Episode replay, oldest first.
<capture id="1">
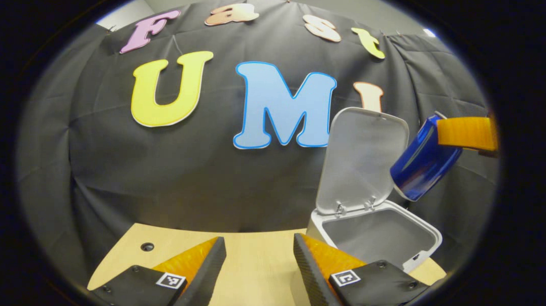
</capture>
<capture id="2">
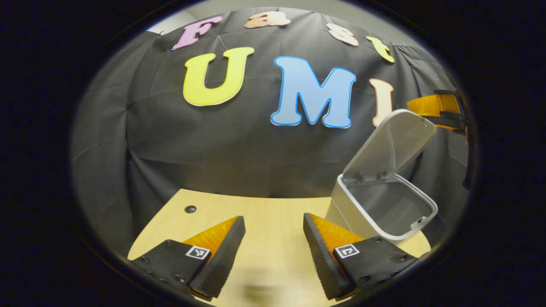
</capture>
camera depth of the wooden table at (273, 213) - 52 centimetres
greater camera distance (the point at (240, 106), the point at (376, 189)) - The point at (240, 106)
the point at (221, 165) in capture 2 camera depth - 54 centimetres
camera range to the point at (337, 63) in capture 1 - 50 centimetres
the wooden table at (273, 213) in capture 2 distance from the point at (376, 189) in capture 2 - 42 centimetres
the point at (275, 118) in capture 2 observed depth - 47 centimetres
